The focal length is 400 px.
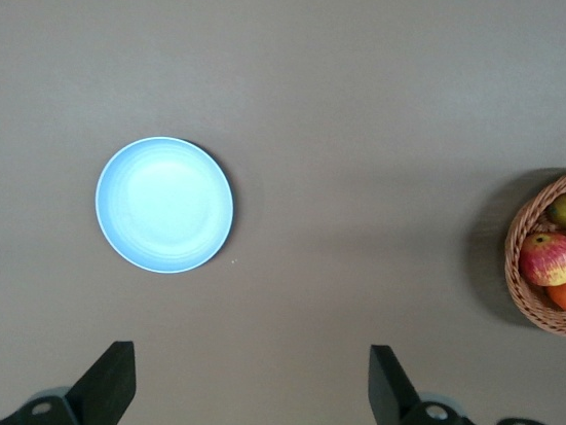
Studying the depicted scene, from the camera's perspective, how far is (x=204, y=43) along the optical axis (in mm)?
544

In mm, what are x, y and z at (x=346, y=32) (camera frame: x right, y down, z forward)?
(86, -244, 541)

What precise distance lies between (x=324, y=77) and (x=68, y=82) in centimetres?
35.8

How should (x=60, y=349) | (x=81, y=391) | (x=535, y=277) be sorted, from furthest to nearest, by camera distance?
(x=60, y=349), (x=535, y=277), (x=81, y=391)

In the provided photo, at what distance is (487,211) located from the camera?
0.587 m

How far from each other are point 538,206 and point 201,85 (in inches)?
19.03

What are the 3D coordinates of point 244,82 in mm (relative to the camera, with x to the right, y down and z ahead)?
(-53, -180, 553)

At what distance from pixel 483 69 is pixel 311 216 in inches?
12.27

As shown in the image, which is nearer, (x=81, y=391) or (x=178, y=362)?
(x=81, y=391)

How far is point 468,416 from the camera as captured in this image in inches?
25.37

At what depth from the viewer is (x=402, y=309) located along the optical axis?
61.5 cm

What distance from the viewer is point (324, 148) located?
0.570 meters

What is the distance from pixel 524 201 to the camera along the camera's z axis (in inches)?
23.03

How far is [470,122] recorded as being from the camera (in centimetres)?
56.4

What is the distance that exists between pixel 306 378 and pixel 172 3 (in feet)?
1.928

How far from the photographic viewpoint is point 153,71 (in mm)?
550

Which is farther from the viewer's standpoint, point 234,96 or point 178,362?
point 178,362

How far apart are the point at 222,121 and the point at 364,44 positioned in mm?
221

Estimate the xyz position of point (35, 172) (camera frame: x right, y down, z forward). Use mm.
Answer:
(-364, -59, 576)

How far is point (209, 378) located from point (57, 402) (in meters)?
0.576

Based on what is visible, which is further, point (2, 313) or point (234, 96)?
point (2, 313)

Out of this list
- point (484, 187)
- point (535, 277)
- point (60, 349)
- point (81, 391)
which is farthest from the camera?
point (60, 349)

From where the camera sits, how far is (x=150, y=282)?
607mm
